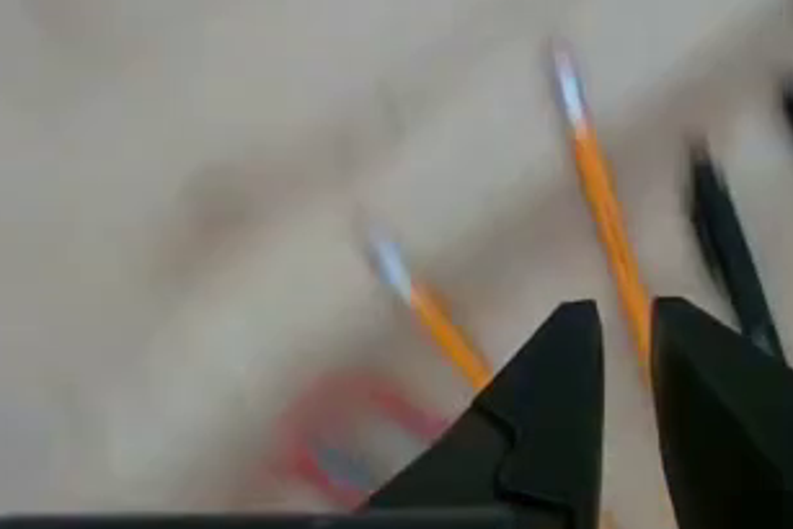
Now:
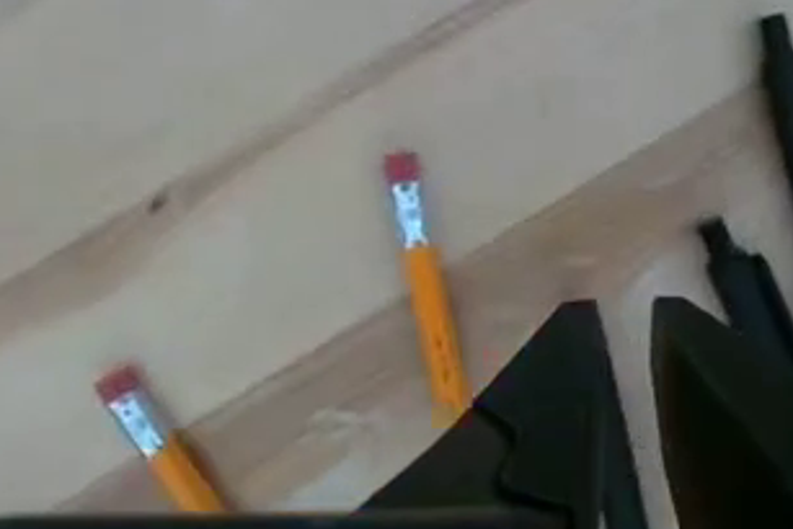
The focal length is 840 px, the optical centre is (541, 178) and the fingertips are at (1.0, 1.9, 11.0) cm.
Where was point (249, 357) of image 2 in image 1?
[466, 215]
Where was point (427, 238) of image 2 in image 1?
[584, 108]
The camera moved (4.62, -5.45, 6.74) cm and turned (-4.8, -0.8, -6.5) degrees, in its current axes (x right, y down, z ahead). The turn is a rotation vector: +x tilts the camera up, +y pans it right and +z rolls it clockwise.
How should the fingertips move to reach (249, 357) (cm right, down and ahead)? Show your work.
In image 1: (466, 215)
Lens distortion: small
Corrected for the turn = (466, 215) rotated by (4.8, 0.8, 6.5) degrees = (478, 137)
Disparity in x = 478 − 249 = 229 px
Pixels from centre = 478 − 541 = -63 px
Depth = (focal length × move right − pixels from centre × move ahead) / disparity = (840 × 4.62 − (-63) × 6.74) / 229 = (3880.8 − (-424.62)) / 229 = 4305.42 / 229 = 18.8 cm
Right of the camera = (x − centre x) × depth / focal length = (249 − 541) × 18.8 / 840 = -6.5 cm
Down from the camera = (y − centre y) × depth / focal length = (357 − 178) × 18.8 / 840 = 4.0 cm
Offset = (right, down, depth) − fingertips = (-6.5, 4.0, 18.8) − (1.0, 1.9, 11.0) = (-7.5, 2.1, 7.8) cm
Between the fingers? no
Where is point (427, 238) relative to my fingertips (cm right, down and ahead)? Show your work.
In image 1: (584, 108)
Lens distortion: small
Corrected for the turn = (584, 108) rotated by (4.8, 0.8, 6.5) degrees = (608, 43)
Disparity in y = 43 − 238 = -195 px
Pixels from centre = 43 − 178 = -135 px
Depth = (focal length × move down − pixels from centre × move ahead) / disparity = (840 × (-5.45) − (-135) × 6.74) / (-195) = (-4578 − (-909.9)) / (-195) = -3668.1 / (-195) = 18.8 cm
Right of the camera = (x − centre x) × depth / focal length = (427 − 541) × 18.8 / 840 = -2.6 cm
Down from the camera = (y − centre y) × depth / focal length = (238 − 178) × 18.8 / 840 = 1.3 cm
Offset = (right, down, depth) − fingertips = (-2.6, 1.3, 18.8) − (1.0, 1.9, 11.0) = (-3.6, -0.6, 7.8) cm
Between the fingers? no
